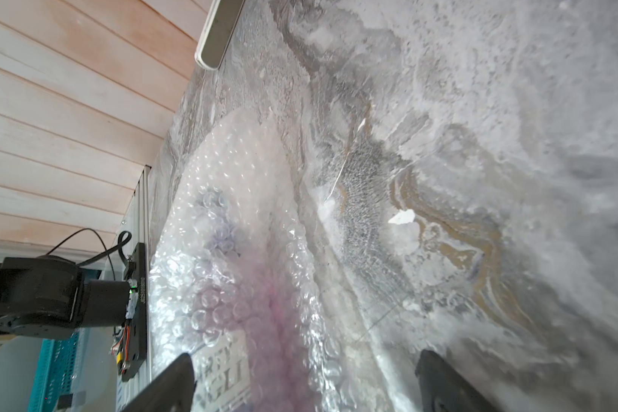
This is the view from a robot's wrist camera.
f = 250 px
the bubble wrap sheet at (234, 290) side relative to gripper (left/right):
left
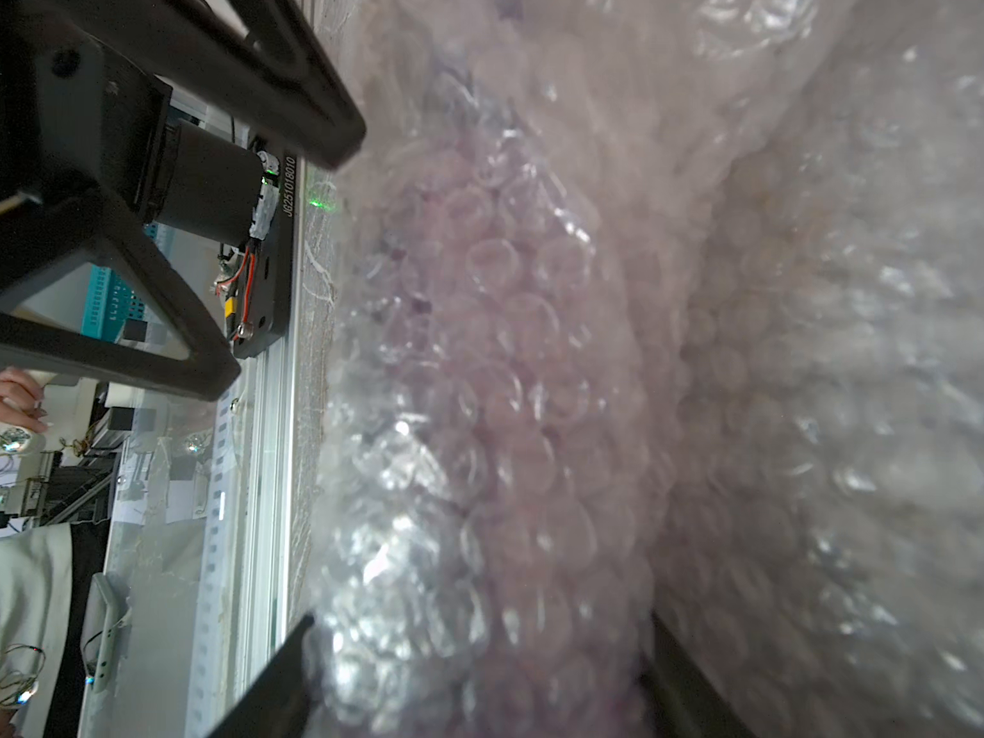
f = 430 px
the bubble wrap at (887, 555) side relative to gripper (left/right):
right
